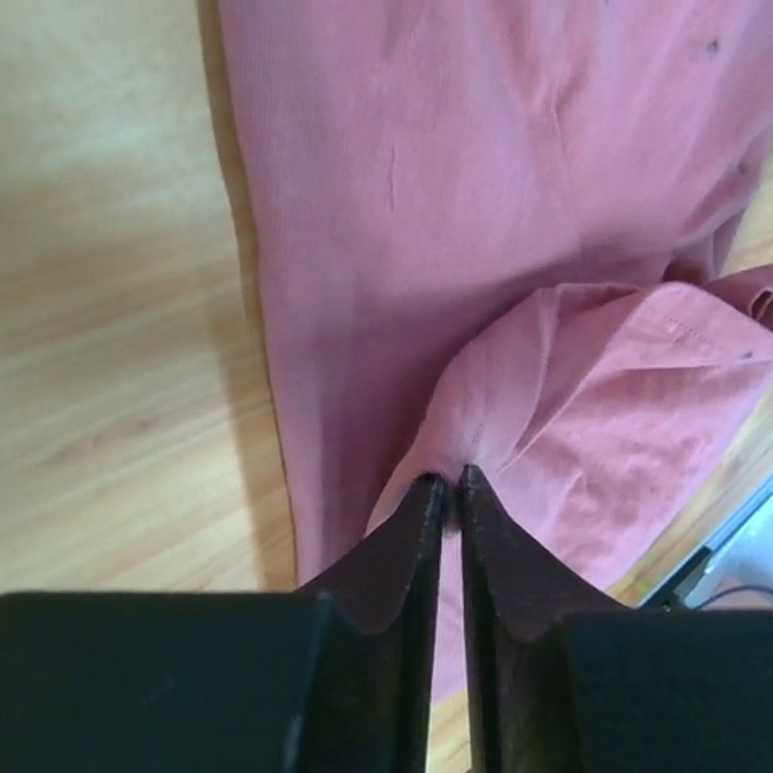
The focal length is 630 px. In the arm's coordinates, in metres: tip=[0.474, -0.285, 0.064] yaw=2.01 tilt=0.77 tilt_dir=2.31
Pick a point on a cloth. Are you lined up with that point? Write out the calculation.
Cloth: at (453, 160)
Spot straight below the gripper: (350, 398)
Gap right in the picture: about 0.034 m
Gap up in the picture: about 0.058 m
Picture right, in the arm's axes = (cos(yaw), sin(yaw)) = (cos(2.01), sin(2.01)) = (-0.425, 0.905)
Picture up, in the arm's axes = (-sin(yaw), cos(yaw)) = (-0.905, -0.425)
Move = gap right * picture right + gap up * picture up = 0.034 * (-0.425, 0.905) + 0.058 * (-0.905, -0.425) = (-0.067, 0.006) m
Target = tip + move = (0.474, -0.285) + (-0.067, 0.006) = (0.407, -0.279) m
Distance to move = sqrt((-0.067)^2 + 0.006^2) = 0.067 m
Lined up (within 0.02 m)? 0.067 >= 0.02, so no
